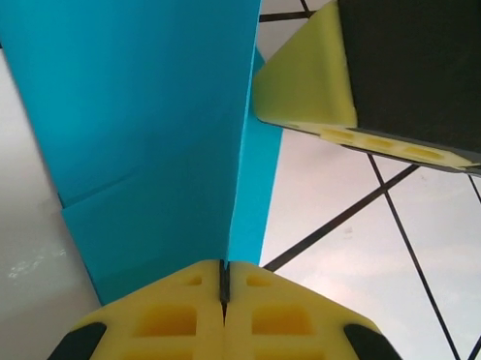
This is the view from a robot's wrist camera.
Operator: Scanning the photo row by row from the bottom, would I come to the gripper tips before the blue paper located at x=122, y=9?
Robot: yes
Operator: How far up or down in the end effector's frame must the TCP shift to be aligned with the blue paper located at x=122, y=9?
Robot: up by 5.6 centimetres
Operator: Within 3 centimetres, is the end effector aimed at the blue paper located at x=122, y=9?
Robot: no
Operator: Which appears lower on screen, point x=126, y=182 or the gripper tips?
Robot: the gripper tips
